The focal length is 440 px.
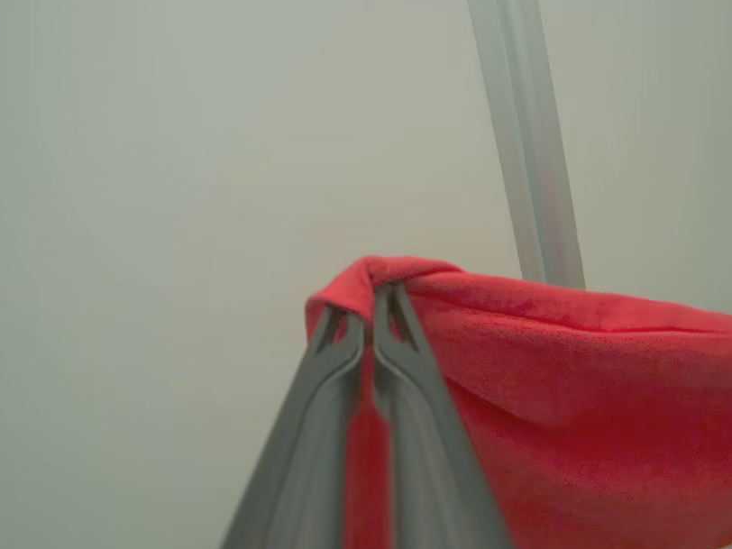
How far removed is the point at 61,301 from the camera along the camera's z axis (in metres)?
0.366

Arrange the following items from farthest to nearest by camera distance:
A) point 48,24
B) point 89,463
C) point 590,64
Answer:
point 590,64
point 89,463
point 48,24

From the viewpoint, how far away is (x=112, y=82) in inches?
13.86

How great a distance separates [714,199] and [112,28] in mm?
666

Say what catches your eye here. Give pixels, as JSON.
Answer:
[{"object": "garment", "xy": [626, 387]}]

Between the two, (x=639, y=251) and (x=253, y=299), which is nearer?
(x=253, y=299)

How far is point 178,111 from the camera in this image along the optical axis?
36.9 centimetres

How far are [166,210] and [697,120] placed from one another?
0.587 meters

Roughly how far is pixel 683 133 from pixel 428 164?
316 millimetres

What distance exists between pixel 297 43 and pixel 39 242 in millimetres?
283

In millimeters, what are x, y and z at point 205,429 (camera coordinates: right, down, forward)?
(-153, 149, 414)

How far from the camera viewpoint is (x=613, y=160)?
19.15 inches

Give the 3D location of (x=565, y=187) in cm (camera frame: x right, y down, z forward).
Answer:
(21.4, -9.4, 47.7)

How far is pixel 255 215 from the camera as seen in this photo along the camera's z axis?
0.398m

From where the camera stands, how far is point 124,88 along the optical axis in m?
0.355

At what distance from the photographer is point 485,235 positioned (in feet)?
1.510

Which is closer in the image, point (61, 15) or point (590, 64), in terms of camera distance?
point (61, 15)

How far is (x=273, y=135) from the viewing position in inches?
15.44
